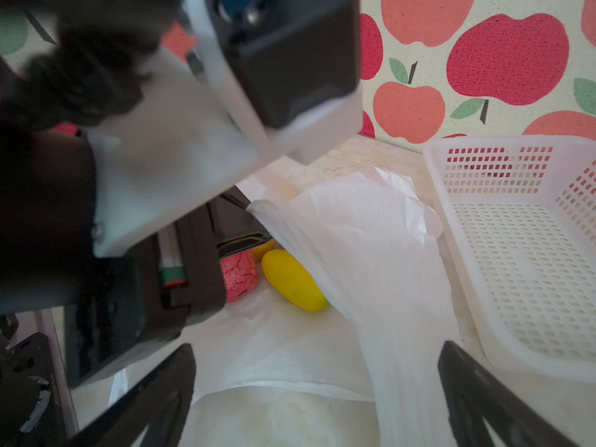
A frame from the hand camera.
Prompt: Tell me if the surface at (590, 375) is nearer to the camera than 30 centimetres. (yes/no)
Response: Yes.

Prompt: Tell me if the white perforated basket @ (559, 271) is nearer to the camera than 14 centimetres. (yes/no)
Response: No.

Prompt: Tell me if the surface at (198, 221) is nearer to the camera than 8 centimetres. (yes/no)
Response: No.

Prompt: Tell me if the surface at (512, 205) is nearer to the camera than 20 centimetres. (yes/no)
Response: No.

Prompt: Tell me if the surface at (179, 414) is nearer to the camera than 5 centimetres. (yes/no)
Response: No.

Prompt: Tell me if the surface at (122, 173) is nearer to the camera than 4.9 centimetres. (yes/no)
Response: No.

